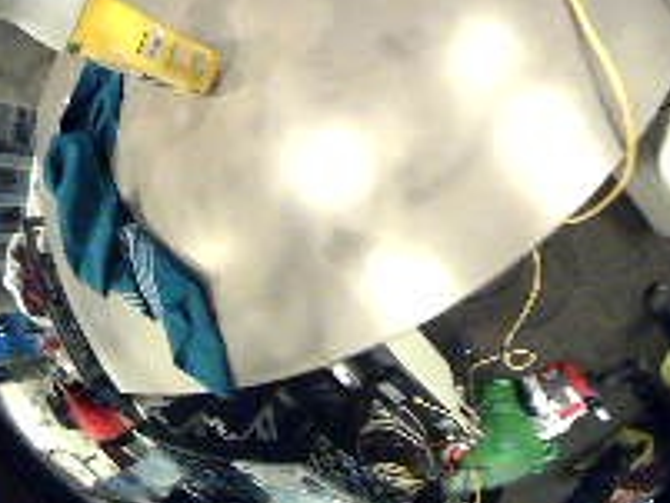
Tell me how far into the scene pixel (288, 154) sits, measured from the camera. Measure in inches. ~7.9 in
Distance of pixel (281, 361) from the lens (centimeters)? ~26.4 cm
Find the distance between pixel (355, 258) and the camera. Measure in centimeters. ~20.6 cm
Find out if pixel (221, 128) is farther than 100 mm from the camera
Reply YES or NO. YES
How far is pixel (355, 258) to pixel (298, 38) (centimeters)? ~19.9 cm
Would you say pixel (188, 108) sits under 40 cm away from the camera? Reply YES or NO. YES
